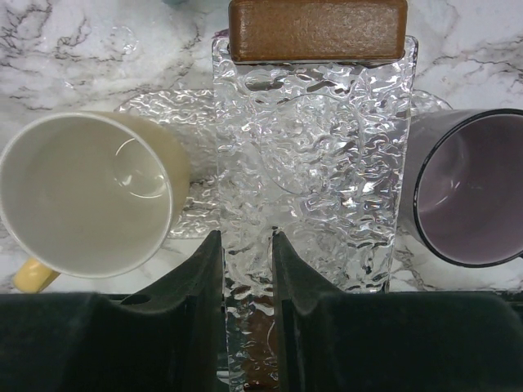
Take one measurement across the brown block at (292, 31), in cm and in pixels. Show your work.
Real size ≈ 5.7 cm
Edge pixels: (230, 31), (404, 31)
Apparent size = 404 - 230 = 174 px
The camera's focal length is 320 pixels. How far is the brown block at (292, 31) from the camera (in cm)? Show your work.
Distance from the camera = focal length · real size / apparent size = 320 · 5.7 / 174 = 10.5 cm
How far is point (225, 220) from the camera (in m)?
0.135
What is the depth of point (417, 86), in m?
0.244
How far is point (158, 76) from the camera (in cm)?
23.4
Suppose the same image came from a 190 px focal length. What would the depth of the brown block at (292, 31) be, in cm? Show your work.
Distance from the camera = focal length · real size / apparent size = 190 · 5.7 / 174 = 6.2 cm
